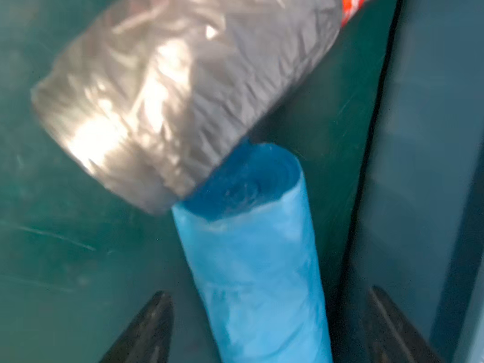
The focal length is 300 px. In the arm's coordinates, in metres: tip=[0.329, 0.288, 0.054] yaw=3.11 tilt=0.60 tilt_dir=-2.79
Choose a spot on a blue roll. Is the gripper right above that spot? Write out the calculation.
Blue roll: pixel (245, 228)
Spot straight below the gripper: (263, 311)
Error right in the picture: about -0.007 m
Error up in the picture: about 0.030 m
Picture right, in the arm's axes = (cos(yaw), sin(yaw)) = (cos(3.11), sin(3.11)) = (-1.000, 0.032)
Picture up, in the arm's axes = (-sin(yaw), cos(yaw)) = (-0.032, -1.000)
Move = error right * picture right + error up * picture up = -0.007 * (-1.000, 0.032) + 0.030 * (-0.032, -1.000) = (0.006, -0.030) m
New position = tip + move = (0.329, 0.288) + (0.006, -0.030) = (0.335, 0.258) m
Length of the move = sqrt(0.006^2 + (-0.030)^2) = 0.031 m
Lined up (within 0.02 m)? 0.031 >= 0.02, so no
